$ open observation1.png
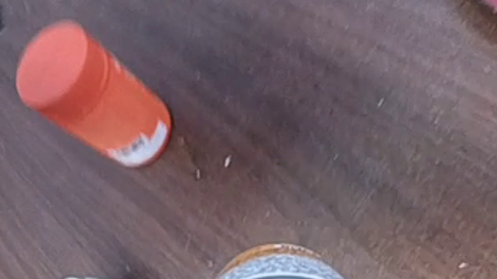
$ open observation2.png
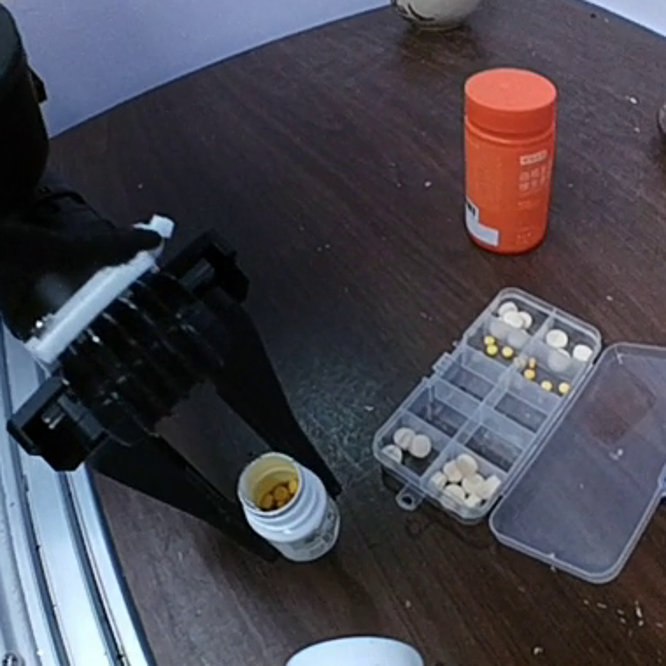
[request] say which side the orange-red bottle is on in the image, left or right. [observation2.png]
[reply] right
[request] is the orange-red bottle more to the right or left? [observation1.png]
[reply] left
